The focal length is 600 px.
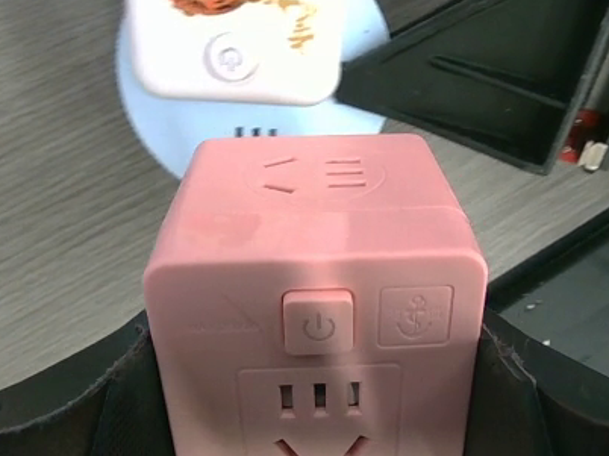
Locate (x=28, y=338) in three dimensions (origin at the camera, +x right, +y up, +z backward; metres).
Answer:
(-0.114, -0.046, -0.251)

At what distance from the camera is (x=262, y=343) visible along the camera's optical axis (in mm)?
104

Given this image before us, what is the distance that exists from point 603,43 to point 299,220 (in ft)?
0.375

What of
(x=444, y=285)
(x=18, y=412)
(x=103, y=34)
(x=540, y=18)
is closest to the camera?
(x=18, y=412)

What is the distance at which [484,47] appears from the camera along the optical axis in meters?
0.183

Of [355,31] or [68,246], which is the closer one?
[355,31]

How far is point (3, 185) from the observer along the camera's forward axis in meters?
0.238

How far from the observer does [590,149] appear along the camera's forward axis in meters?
0.183

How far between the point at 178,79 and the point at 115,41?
9.3cm

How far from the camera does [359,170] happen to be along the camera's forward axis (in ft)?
0.415

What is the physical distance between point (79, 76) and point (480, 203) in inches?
7.95

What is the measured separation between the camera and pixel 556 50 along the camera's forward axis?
0.575 feet

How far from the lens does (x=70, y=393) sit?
0.086 metres

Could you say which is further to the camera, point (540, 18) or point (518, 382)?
point (540, 18)

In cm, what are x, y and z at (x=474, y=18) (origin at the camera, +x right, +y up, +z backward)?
(5.2, 6.4, -17.9)

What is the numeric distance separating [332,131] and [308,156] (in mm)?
80

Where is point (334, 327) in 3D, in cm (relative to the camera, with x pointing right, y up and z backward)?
(0.5, -1.7, -10.2)

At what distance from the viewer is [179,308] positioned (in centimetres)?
10.2

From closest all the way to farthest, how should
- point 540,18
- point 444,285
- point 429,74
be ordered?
point 444,285 < point 540,18 < point 429,74

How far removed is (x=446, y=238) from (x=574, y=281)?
27.8 centimetres

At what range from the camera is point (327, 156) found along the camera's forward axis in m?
0.133

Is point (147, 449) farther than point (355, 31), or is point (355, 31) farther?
point (355, 31)

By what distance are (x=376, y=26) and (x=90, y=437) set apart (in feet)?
0.561
